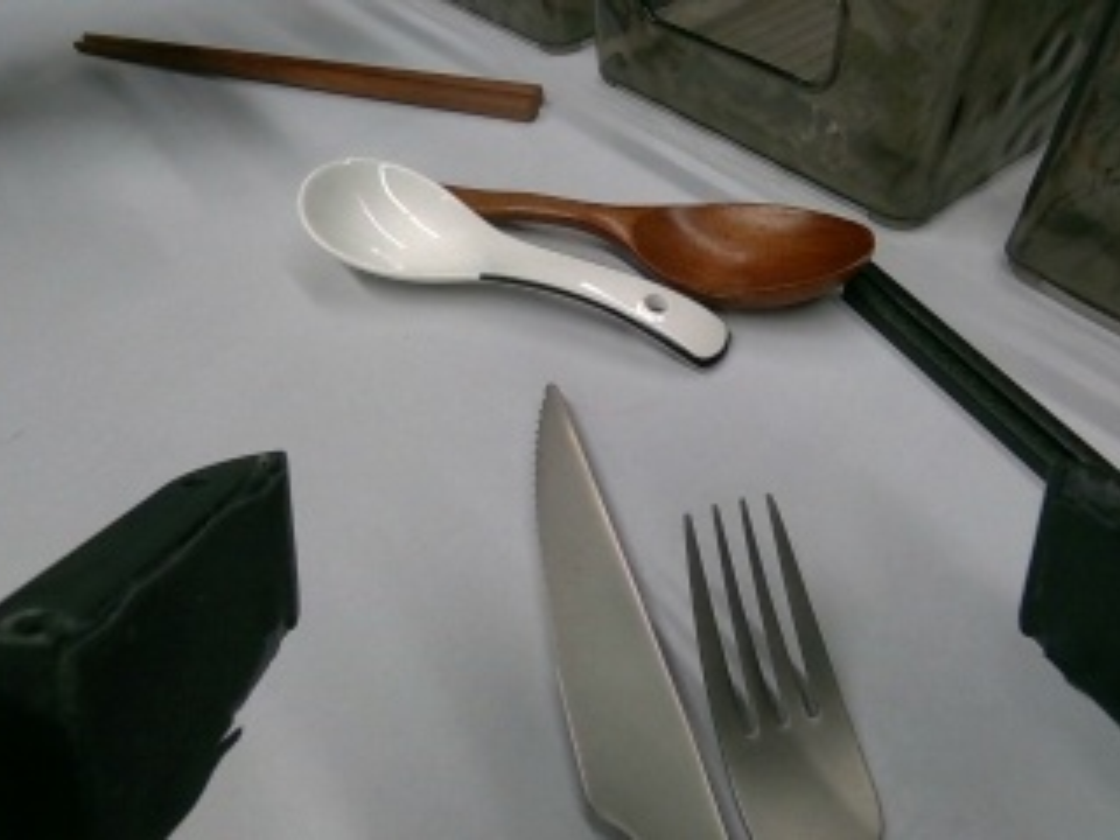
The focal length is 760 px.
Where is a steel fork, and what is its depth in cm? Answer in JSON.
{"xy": [785, 729], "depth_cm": 13.4}
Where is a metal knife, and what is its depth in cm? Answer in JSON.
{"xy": [645, 782], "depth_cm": 12.9}
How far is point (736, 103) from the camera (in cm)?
24.6
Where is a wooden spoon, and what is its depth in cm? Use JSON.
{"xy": [743, 253], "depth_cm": 20.2}
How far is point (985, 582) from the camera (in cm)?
15.0
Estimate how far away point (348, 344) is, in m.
0.213
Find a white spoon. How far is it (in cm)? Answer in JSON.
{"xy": [386, 218], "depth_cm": 23.0}
